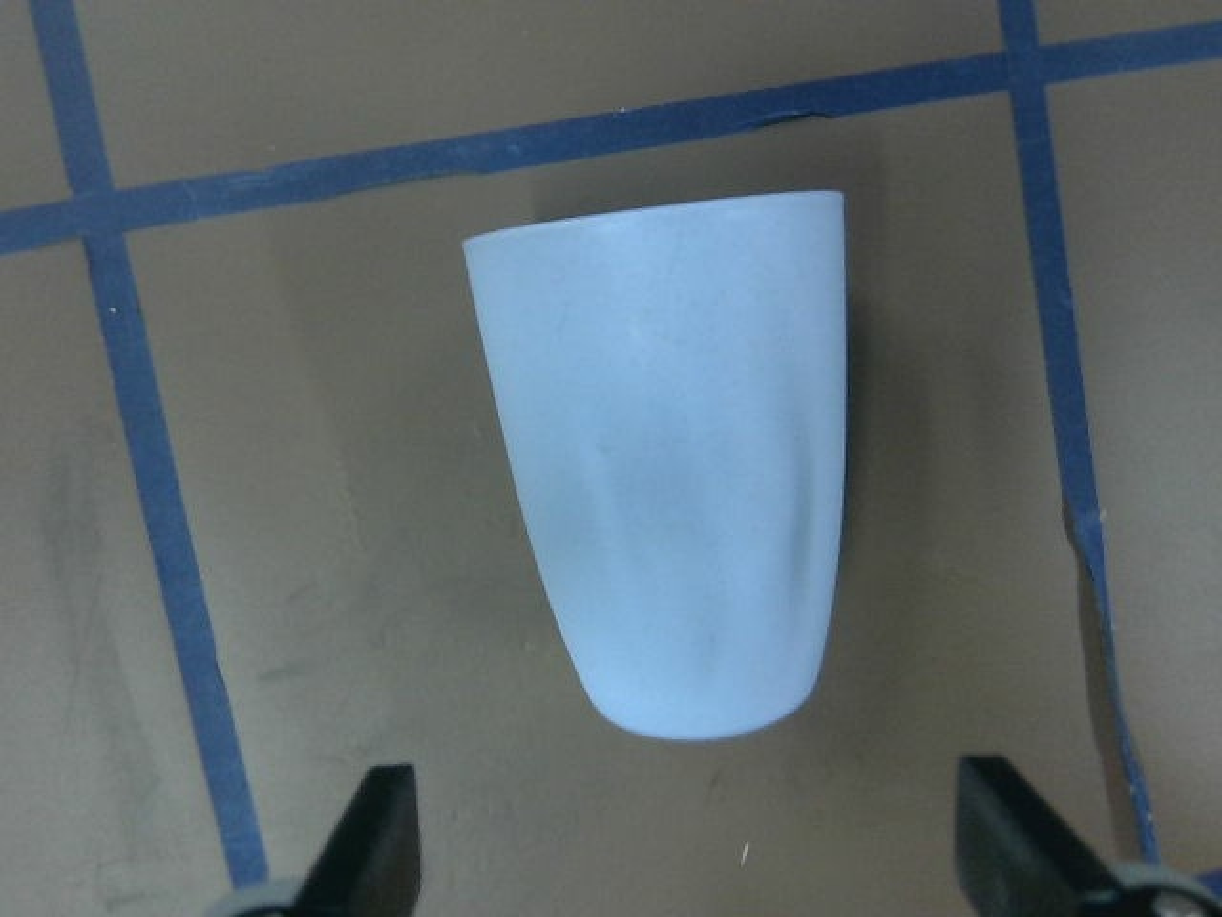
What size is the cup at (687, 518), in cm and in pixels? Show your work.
Real size ≈ 10.3 cm
Edges: (651, 207), (713, 738)
Apparent size = √((713 − 651)² + (738 − 207)²) = 535 px
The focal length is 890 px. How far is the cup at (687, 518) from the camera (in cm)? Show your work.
Distance = focal length × real size ÷ apparent size = 890 × 10.3 ÷ 535 = 17.1 cm
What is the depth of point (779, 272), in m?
0.16
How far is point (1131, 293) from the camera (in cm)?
23.5
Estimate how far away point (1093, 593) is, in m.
0.24
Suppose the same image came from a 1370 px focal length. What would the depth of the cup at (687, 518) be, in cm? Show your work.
Distance = focal length × real size ÷ apparent size = 1370 × 10.3 ÷ 535 = 26.4 cm
